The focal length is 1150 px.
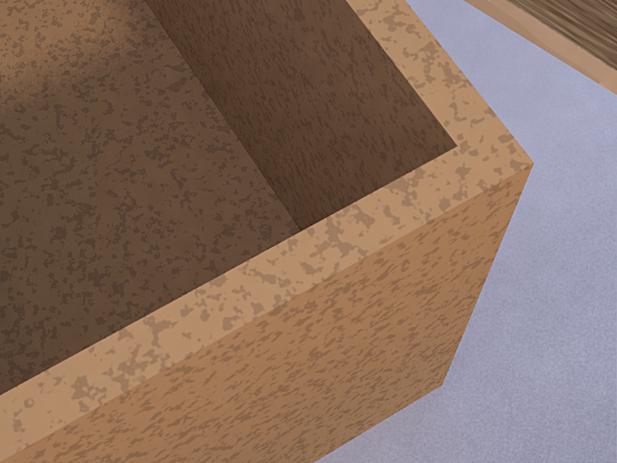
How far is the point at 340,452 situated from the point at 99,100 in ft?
0.408

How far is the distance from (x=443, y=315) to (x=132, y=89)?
0.136 meters

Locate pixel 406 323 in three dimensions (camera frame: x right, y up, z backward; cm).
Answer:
(2.0, -1.9, -23.4)

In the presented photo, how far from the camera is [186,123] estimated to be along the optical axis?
0.333 m

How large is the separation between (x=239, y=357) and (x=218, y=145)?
0.476 ft

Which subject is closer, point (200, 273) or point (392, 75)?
point (392, 75)

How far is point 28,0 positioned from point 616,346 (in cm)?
20.1

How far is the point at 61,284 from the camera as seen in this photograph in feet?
1.017

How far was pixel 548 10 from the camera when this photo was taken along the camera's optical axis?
1.303 metres

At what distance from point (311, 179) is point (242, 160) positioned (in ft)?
0.158

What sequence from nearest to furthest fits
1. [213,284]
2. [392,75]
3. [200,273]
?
[213,284] < [392,75] < [200,273]

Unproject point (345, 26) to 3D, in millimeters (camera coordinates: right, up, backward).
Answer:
(7, 38, -215)

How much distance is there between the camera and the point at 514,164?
0.195 m

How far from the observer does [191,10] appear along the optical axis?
0.308 meters

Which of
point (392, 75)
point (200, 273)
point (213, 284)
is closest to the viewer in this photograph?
point (213, 284)

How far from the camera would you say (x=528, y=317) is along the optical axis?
1.024ft

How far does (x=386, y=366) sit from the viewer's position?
9.97 inches

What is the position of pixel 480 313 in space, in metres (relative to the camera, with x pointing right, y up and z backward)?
(0.047, -0.022, -0.312)

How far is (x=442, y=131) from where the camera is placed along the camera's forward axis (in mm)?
199

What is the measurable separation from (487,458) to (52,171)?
0.143 m

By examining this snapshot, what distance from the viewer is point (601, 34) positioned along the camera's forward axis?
4.233 feet
